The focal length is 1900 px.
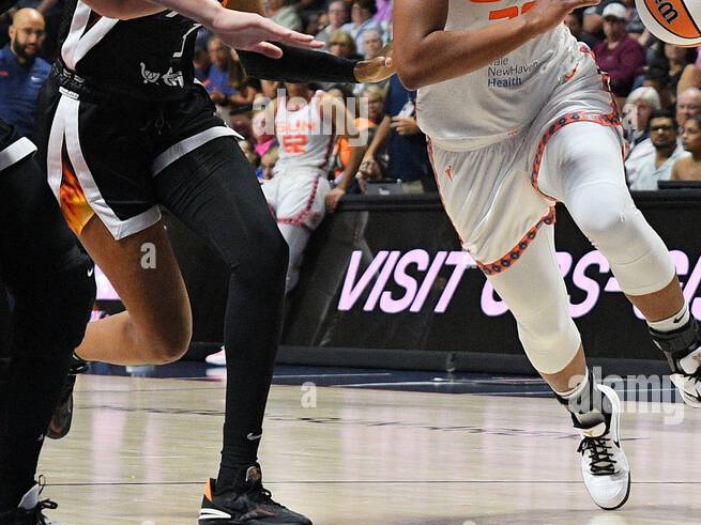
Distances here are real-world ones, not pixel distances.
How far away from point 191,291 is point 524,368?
7.67 ft

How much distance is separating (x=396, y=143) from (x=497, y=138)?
723 centimetres

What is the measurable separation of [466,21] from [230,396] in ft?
4.57

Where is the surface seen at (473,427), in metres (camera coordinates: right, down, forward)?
(0.52, 0.70, 8.11)

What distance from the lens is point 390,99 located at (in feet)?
44.2

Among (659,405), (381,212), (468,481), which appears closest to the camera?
(468,481)

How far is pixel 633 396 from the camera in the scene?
9924mm

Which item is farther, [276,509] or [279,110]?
[279,110]

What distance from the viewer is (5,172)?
4.17m

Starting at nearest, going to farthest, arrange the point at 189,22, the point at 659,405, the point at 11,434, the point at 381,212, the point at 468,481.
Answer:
1. the point at 11,434
2. the point at 189,22
3. the point at 468,481
4. the point at 659,405
5. the point at 381,212

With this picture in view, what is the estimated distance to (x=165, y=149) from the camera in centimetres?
521

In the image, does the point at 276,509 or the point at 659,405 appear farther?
the point at 659,405

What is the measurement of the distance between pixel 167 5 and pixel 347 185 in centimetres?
828

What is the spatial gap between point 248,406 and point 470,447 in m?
2.41

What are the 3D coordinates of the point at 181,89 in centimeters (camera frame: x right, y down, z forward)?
(-47, -48, 523)

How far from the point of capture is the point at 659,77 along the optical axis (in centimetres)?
1278

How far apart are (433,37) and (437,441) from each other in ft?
8.50

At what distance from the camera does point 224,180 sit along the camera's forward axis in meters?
5.06

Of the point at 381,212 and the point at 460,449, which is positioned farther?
the point at 381,212

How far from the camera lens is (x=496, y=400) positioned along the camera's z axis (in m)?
9.53

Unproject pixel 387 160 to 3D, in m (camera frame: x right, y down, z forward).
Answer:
(0.26, -0.71, 13.29)

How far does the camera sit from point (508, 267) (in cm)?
568

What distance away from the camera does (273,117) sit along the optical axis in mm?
13200
